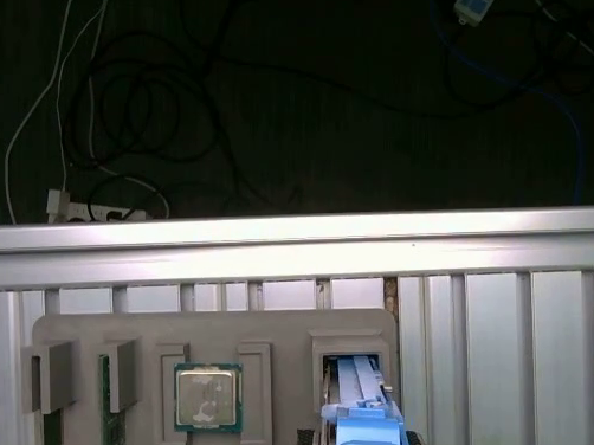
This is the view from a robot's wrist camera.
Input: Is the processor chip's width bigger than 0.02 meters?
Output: yes
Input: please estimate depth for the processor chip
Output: 0.254 meters
